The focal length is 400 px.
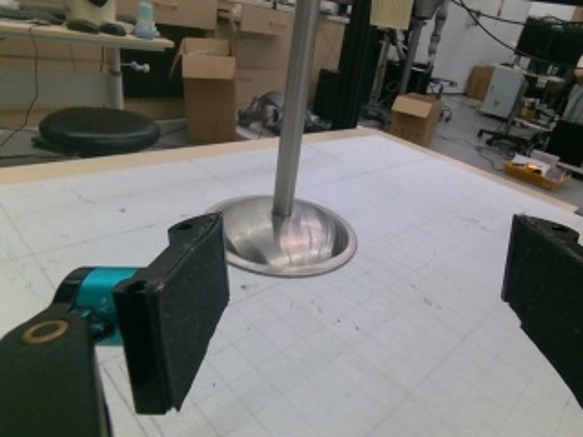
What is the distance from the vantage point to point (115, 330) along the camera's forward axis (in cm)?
7.6

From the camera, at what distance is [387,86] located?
145.77 inches

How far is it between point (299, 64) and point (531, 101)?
4.062 meters

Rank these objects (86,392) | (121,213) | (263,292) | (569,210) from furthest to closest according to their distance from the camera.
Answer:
(569,210) > (121,213) > (263,292) > (86,392)

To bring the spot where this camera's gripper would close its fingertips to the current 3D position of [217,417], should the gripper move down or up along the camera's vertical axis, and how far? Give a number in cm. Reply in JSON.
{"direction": "down", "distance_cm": 9.6}

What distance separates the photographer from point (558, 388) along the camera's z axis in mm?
245

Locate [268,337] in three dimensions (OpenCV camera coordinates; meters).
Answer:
(-0.014, 0.078, 0.260)

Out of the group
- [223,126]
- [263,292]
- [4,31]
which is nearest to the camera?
[263,292]

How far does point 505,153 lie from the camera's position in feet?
10.127

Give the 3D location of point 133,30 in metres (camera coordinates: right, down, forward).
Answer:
(-0.606, -0.731, 1.586)

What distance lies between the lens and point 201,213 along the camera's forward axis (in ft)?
1.296

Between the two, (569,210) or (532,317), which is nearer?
(532,317)

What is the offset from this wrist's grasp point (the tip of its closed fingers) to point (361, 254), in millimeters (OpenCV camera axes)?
(46, 26, 253)

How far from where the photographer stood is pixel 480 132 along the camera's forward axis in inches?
134.41

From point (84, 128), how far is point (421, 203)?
3.398 ft

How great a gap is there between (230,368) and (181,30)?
2586 millimetres

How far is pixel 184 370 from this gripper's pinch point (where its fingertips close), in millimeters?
58

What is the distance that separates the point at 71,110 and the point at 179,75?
1.240 m

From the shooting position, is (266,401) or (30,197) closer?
(266,401)

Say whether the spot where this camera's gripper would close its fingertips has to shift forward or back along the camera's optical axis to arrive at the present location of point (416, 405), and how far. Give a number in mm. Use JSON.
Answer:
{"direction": "forward", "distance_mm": 112}

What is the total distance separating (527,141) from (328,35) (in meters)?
1.867

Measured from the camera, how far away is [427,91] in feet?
12.557

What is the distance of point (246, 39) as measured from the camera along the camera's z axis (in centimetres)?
268.7

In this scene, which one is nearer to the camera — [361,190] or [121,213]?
[121,213]

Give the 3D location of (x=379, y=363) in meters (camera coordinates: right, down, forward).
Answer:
(0.057, 0.094, 0.251)

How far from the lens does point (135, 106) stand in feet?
7.770

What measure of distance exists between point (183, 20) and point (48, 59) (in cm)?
75.8
